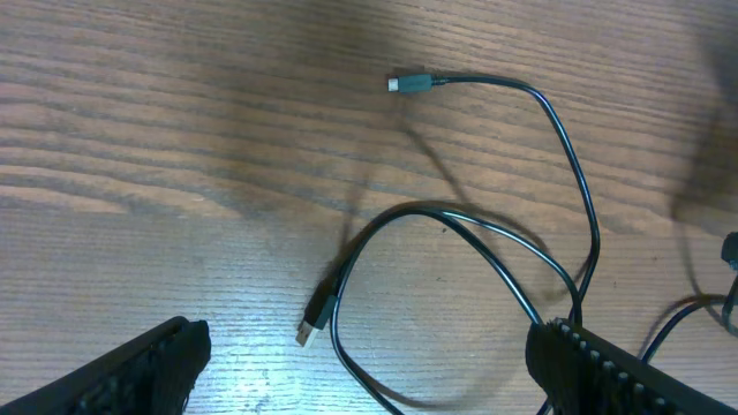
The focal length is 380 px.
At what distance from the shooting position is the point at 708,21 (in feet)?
0.93

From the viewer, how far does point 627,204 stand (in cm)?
26.7

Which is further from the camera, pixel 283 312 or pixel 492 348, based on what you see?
pixel 492 348

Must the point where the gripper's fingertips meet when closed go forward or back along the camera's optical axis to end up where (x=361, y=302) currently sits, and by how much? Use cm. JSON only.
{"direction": "forward", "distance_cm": 13.4}

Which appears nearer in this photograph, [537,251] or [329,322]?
[329,322]

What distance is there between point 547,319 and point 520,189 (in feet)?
0.30

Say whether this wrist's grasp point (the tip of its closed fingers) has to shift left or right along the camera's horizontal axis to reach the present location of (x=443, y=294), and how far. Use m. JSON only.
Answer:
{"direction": "right", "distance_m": 0.047}

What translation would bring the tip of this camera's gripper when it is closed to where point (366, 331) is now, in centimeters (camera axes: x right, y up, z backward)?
(-0.2, -4.2, -13.4)

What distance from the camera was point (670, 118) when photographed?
27.5 centimetres

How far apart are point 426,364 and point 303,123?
0.551ft

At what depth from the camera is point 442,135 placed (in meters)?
0.24

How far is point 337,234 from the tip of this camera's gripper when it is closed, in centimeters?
13.4

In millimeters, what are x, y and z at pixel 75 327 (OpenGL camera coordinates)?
(-159, -65, -199)

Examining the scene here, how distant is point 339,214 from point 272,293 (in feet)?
0.20

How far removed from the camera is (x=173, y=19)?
21.1 cm

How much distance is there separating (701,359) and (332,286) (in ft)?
0.93

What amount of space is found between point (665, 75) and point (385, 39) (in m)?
0.21

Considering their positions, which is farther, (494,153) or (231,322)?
(494,153)

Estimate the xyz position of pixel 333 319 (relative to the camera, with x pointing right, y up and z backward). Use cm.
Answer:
(-2.3, -6.7, -22.3)

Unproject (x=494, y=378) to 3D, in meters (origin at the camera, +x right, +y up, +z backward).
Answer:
(0.081, -0.113, -0.246)

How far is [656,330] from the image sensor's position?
0.887 ft

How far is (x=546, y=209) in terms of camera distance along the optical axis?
0.25 metres

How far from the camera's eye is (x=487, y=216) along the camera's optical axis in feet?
0.81

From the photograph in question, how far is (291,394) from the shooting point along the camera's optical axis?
221mm

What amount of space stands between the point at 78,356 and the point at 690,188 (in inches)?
16.33
